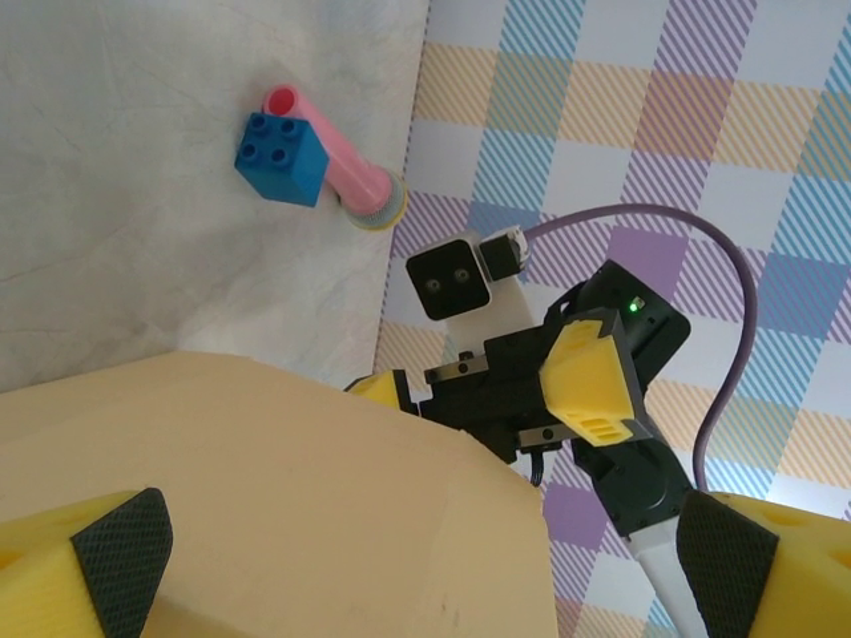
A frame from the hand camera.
Should the gripper move right or left so that it ends up closer to the blue block located at [282, 158]? Answer: left
Compared with the pink toy microphone, is the blue block located at [282, 158] closer to the camera or farther from it? Answer: closer
If the gripper heads right from where it is now, is it moving away from the pink toy microphone? Answer: Yes
